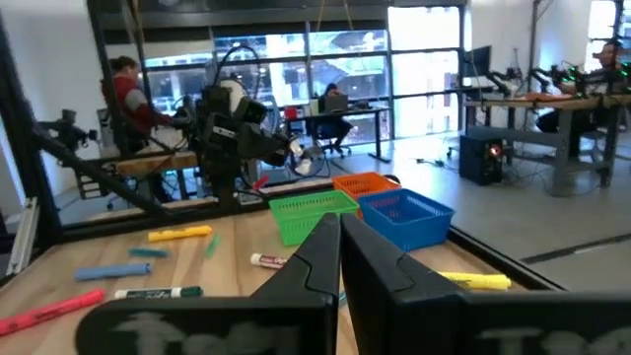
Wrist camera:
Input: Gripper-to-pink marker seen at x=261, y=260 alignment offset, please.
Output: Left by 92 mm and down by 246 mm.
Input: Estimate how much forward motion is left before the fingertips come level with the pink marker seen at x=261, y=260.
Output: 326 mm.
